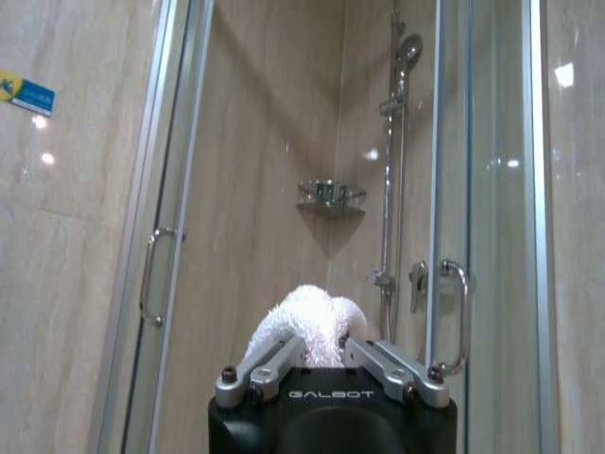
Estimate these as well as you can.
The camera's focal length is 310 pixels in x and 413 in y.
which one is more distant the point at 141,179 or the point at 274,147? the point at 274,147
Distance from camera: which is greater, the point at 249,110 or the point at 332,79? the point at 332,79
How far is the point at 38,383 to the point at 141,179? ~51 centimeters
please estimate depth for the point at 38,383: ~84 centimeters
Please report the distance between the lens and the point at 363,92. ~146 centimeters
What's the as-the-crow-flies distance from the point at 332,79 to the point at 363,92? ~20 centimeters
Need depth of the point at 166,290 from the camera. ~64 centimeters
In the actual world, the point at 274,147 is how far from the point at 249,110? ~16 centimeters
